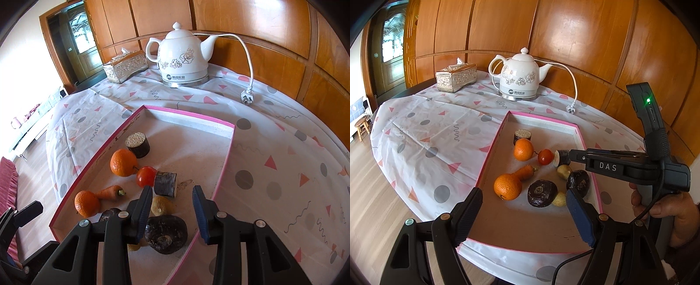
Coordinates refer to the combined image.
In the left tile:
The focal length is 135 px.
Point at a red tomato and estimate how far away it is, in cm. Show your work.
Position in the image: (146, 176)
Edge pixels: (143, 187), (148, 166)
Apparent size = √((148 − 143)² + (187 − 166)²) = 22 px
Physical size ≈ 2.9 cm
Depth = focal length × physical size / apparent size = 135 × 2.9 / 22 = 17.8 cm
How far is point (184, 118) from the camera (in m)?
0.237
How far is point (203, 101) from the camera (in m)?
0.272
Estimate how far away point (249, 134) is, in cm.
21.7
